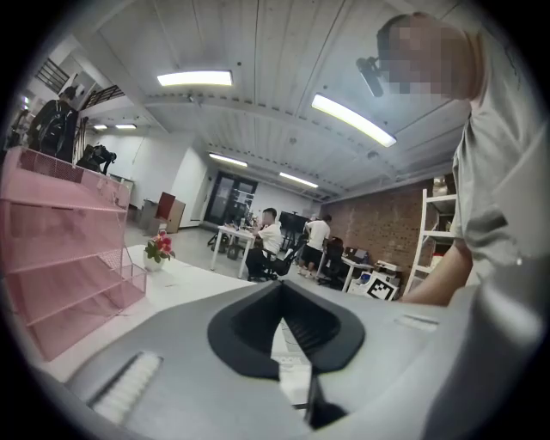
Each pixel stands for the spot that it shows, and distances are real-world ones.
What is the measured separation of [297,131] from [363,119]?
54.49 inches

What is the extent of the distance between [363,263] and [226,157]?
14.376 ft

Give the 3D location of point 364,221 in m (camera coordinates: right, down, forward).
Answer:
(2.257, 0.057, 2.979)

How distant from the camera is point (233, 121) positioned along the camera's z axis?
2.338 meters

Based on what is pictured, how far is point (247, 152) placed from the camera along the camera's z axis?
143.08 inches

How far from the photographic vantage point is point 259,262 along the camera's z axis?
6.648 ft

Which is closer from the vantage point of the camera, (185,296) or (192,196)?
(185,296)

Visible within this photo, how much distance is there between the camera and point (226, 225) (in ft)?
7.245

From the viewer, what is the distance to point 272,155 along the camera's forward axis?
343.9cm

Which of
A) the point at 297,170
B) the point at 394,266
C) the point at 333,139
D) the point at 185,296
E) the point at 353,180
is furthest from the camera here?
the point at 297,170

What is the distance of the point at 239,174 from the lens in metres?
4.220

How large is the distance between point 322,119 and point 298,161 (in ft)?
5.512

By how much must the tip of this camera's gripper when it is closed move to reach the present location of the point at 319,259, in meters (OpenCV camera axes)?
(1.076, 0.981, 3.071)

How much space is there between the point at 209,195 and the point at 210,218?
923mm

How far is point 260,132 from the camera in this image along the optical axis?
2.560m

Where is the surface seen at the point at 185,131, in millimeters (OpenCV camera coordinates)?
(-2600, -2472, 2804)

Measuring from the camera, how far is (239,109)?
5.746ft

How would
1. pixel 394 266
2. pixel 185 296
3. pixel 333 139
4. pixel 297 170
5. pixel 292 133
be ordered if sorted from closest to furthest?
pixel 185 296 → pixel 394 266 → pixel 333 139 → pixel 292 133 → pixel 297 170

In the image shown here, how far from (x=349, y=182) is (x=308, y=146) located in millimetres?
1891

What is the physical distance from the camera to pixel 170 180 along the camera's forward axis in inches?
107.48

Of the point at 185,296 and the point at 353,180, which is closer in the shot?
the point at 185,296

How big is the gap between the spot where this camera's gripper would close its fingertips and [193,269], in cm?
56.7

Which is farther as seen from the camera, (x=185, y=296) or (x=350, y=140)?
(x=350, y=140)

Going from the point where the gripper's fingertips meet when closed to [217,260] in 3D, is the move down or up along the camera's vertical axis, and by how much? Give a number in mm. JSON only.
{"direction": "down", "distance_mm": 791}

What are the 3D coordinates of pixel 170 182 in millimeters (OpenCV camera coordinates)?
(-2743, -941, 2729)

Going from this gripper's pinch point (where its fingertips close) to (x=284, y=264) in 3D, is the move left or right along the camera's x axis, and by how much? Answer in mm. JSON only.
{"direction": "right", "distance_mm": 121}

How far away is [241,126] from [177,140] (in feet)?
6.637
